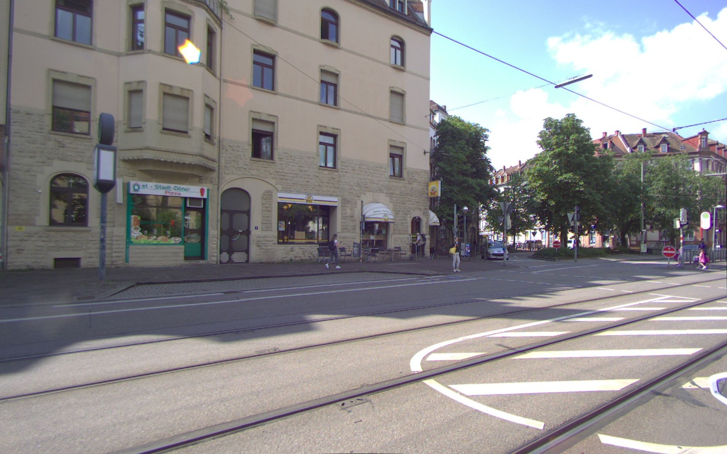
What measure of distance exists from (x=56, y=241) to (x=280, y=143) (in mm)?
10207

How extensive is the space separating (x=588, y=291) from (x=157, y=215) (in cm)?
1950

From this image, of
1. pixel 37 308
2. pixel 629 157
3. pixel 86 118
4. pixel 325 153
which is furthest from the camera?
pixel 629 157

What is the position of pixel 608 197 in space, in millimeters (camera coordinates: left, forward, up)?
(-24474, 37687, 3107)

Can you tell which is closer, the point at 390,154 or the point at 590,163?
the point at 390,154

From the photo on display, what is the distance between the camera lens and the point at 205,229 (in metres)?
17.3

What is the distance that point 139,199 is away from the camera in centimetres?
1890

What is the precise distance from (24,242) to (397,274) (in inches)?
560

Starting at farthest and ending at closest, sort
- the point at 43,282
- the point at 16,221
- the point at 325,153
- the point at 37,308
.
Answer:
the point at 325,153, the point at 16,221, the point at 43,282, the point at 37,308

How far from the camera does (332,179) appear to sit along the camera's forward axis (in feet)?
69.9

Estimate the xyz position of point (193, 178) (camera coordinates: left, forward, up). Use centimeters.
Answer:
(788, 1700, 227)

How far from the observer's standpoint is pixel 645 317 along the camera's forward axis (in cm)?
688

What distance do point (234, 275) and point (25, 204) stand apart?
8121mm

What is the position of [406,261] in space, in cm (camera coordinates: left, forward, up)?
(-225, 2113, -173)

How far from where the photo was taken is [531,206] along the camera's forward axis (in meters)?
37.0

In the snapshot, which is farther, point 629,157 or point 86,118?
point 629,157

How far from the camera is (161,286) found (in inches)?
465

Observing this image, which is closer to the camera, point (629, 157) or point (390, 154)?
point (390, 154)

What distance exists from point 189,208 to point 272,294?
974 centimetres

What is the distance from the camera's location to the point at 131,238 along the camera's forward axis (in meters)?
15.6

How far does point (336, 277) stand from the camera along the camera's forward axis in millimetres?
14607

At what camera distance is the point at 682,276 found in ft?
47.5

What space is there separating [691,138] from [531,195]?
47.7m
